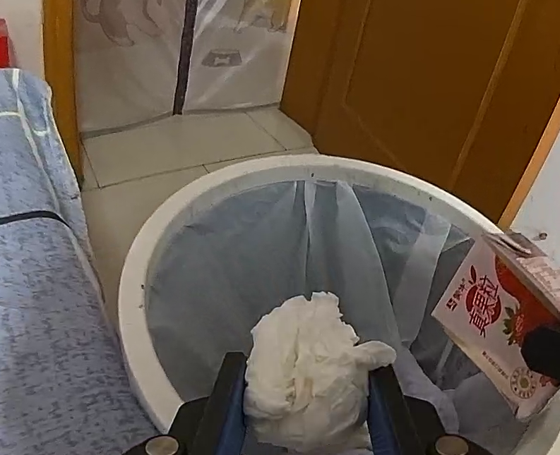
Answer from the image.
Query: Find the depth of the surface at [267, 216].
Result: 294 millimetres
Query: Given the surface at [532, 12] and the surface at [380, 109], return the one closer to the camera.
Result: The surface at [532, 12]
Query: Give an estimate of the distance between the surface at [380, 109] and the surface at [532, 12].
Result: 500 millimetres
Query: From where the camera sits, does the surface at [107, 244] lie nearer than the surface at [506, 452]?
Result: No
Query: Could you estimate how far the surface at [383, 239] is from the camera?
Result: 320 millimetres
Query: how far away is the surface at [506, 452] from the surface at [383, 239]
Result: 187 millimetres
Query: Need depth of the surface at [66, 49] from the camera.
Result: 811 millimetres
